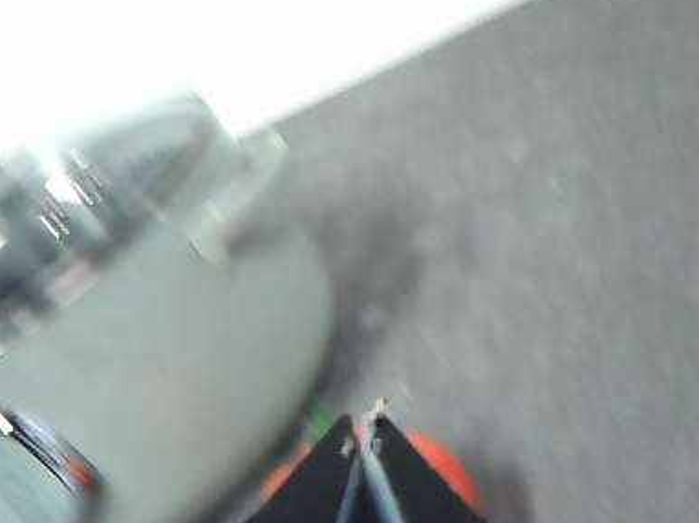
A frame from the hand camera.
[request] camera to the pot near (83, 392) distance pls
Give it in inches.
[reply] 13.0 inches.
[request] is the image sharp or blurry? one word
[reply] Blurry
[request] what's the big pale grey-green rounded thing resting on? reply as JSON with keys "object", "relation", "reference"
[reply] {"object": "pale grey-green rounded thing", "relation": "on", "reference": "grey surface"}
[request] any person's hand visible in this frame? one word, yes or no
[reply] No
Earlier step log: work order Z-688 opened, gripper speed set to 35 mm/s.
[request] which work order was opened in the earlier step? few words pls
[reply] Work order Z-688
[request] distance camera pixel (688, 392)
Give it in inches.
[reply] 12.1 inches.
